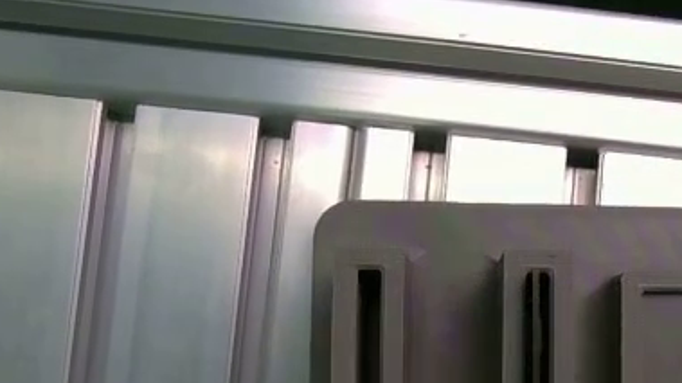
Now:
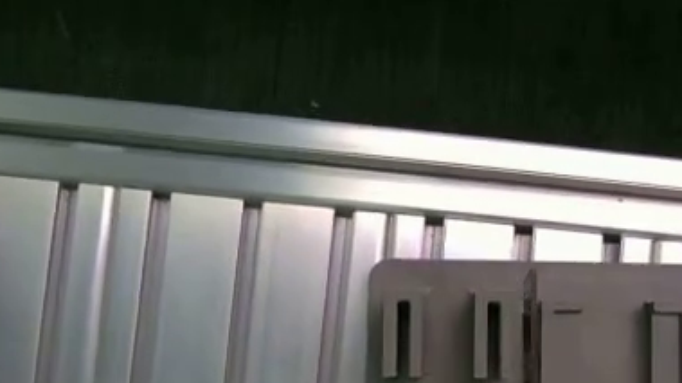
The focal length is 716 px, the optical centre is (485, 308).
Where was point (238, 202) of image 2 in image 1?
[94, 106]
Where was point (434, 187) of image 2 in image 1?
[435, 85]
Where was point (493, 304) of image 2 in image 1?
[539, 278]
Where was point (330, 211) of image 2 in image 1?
[251, 121]
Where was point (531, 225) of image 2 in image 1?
[597, 148]
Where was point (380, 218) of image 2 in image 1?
[339, 134]
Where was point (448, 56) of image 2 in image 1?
hidden
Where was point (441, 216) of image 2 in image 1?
[445, 131]
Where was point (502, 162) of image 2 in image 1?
[548, 40]
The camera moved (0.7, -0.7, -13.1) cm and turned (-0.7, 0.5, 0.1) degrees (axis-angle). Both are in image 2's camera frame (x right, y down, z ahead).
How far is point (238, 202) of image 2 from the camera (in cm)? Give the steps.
In image 1: (94, 106)
Lens distortion: small
Without the rotation = (94, 106) rotated by (0.7, -0.5, -0.1) degrees = (84, 96)
Shift in x = 84 - 238 = -154 px
Pixels from centre = 84 - 485 = -401 px
Depth = (focal length * move right - pixels from centre * move ahead) / shift = (716 * 0.7 - (-401) * (-13.1)) / (-154) = (501.2 - 5253.1) / (-154) = -4751.9 / (-154) = 30.9 cm
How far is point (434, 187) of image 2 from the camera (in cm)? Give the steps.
In image 1: (435, 85)
Lens distortion: small
Without the rotation = (435, 85) rotated by (0.7, -0.5, -0.1) degrees = (428, 75)
Shift in y = 75 - 187 = -112 px
Pixels from centre = 75 - 308 = -233 px
Depth = (focal length * move down - pixels from centre * move ahead) / shift = (716 * (-0.7) - (-233) * (-13.1)) / (-112) = (-501.2 - 3052.3) / (-112) = -3553.5 / (-112) = 31.7 cm
